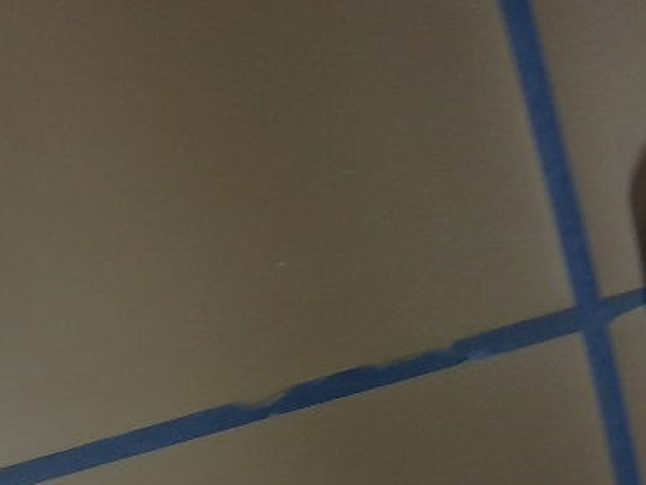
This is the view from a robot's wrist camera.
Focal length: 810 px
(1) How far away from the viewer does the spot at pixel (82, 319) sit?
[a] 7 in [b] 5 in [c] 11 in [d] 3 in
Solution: [c]
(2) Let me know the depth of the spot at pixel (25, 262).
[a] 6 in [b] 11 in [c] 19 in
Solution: [b]
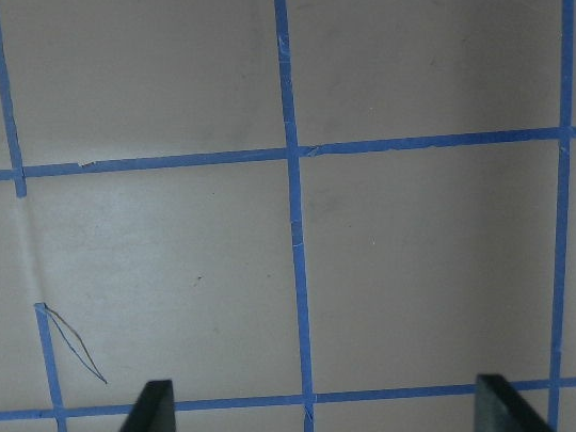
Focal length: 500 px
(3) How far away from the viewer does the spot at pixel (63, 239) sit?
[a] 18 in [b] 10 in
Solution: [a]
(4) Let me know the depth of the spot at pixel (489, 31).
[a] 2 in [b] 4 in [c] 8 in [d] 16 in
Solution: [d]
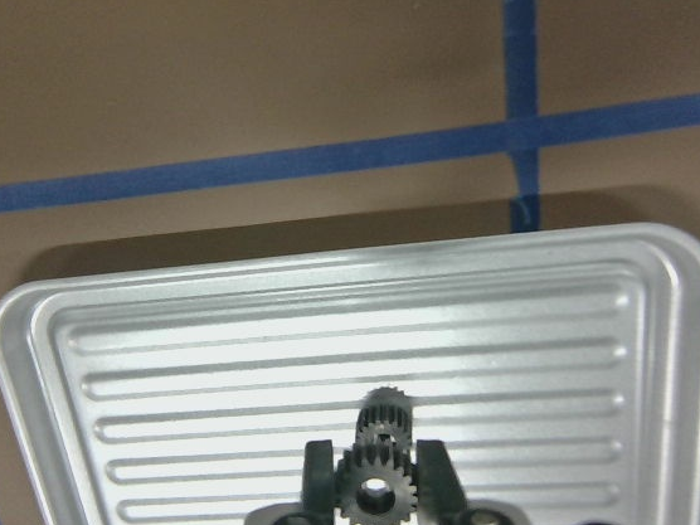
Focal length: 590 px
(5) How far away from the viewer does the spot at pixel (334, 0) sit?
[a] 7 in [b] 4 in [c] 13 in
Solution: [a]
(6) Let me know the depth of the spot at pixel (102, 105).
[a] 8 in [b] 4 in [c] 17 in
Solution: [a]
